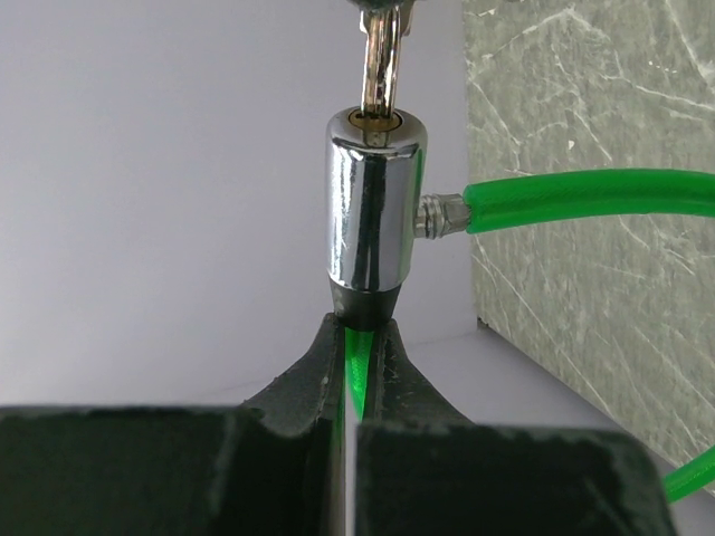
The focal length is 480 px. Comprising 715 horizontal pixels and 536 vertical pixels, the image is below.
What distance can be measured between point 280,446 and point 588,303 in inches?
24.20

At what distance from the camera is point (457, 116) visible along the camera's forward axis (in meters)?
0.81

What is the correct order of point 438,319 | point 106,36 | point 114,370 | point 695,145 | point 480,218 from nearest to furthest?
point 480,218 < point 695,145 < point 106,36 < point 114,370 < point 438,319

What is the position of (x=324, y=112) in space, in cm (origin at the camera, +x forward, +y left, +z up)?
(75.4, 5.0, 24.2)

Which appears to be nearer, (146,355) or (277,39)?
(277,39)

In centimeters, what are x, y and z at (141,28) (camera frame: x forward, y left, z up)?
(66.4, 28.9, 32.2)

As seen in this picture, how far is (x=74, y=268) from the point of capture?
732 mm

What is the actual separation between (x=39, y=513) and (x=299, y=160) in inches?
29.91

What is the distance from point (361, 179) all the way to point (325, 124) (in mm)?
692

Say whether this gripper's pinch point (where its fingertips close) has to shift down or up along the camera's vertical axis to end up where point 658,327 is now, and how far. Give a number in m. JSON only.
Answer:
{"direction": "down", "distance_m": 0.044}

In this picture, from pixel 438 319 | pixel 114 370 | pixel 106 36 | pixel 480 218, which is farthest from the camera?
pixel 438 319

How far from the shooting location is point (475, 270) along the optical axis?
871mm

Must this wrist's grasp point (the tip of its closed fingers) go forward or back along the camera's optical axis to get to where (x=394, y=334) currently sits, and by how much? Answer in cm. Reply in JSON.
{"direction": "back", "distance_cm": 2.5}

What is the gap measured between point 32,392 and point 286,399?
0.86m

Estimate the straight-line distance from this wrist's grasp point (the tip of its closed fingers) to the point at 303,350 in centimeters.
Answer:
72.9

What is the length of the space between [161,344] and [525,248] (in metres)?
0.59

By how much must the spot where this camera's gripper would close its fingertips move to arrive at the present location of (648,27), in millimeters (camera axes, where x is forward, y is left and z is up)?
(284, -270, 244)

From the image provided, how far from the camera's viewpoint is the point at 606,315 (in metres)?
0.56

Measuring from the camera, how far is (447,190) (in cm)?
83.9

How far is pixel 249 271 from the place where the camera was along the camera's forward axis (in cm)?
79.7

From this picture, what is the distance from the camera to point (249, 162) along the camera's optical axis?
0.75 metres

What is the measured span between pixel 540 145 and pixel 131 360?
698 millimetres

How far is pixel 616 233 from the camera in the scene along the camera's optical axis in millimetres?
518

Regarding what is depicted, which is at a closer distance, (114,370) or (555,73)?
(555,73)

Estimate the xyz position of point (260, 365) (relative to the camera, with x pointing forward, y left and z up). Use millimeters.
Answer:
(850, 166, -170)

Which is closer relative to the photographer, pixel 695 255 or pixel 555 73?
pixel 695 255

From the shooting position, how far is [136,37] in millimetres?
666
